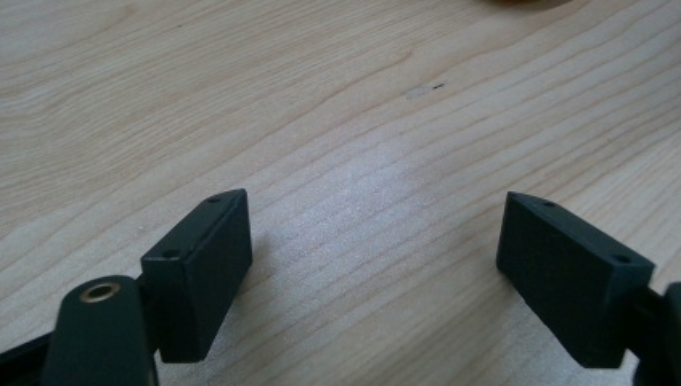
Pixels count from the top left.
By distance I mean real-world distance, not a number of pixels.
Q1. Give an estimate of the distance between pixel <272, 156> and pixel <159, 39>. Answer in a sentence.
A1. Going straight from pixel <272, 156> to pixel <159, 39> covers 83 mm.

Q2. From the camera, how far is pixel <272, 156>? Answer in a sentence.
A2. By my estimate, pixel <272, 156> is 123 mm from the camera.

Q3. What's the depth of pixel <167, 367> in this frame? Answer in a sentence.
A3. From the lens, pixel <167, 367> is about 88 mm away.

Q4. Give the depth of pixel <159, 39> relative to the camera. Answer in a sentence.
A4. In this image, the depth of pixel <159, 39> is roughly 152 mm.

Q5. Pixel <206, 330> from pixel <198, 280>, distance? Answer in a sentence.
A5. The direct distance between pixel <206, 330> and pixel <198, 280> works out to 11 mm.

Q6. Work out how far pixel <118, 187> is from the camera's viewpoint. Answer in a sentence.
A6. Pixel <118, 187> is at a depth of 117 mm.

